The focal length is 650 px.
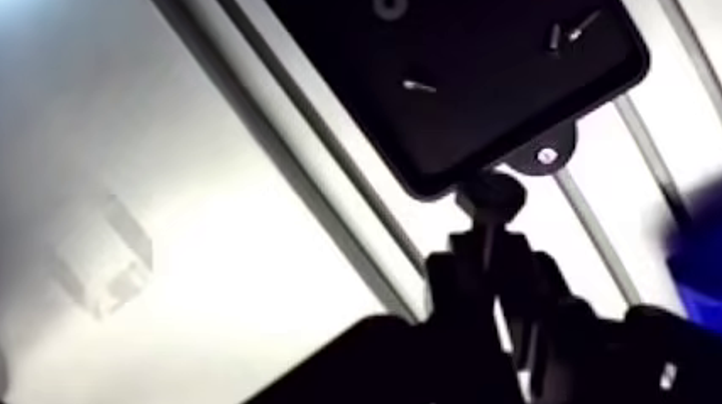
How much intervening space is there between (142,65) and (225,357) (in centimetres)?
20.6

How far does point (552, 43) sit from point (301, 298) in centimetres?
21.5

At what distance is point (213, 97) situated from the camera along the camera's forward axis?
359 millimetres

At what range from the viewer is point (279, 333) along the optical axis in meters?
0.419

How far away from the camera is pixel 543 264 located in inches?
6.20

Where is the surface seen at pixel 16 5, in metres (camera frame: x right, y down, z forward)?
(-0.220, -0.124, 0.358)

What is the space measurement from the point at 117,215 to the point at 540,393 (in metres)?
0.338

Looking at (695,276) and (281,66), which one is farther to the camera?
(281,66)

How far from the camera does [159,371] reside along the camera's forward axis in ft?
1.498

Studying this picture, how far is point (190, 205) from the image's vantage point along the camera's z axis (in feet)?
1.287

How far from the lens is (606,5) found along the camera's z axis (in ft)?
0.992

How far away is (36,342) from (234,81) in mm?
288

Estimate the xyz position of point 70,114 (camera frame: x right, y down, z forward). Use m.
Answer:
(-0.186, -0.056, 0.383)

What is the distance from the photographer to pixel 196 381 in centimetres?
45.3

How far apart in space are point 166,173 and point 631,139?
27.3 centimetres

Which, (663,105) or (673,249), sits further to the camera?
(673,249)

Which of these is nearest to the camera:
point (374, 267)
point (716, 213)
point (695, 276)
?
point (695, 276)

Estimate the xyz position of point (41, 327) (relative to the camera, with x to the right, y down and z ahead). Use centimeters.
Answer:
(-25.4, 10.0, 46.5)

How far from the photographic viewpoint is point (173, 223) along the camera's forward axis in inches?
15.76

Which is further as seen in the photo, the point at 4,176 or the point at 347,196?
the point at 4,176

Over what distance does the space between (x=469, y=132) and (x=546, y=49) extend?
0.203 feet

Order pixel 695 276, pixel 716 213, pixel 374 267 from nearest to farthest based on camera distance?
pixel 695 276 → pixel 716 213 → pixel 374 267

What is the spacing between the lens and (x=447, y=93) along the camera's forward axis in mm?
338
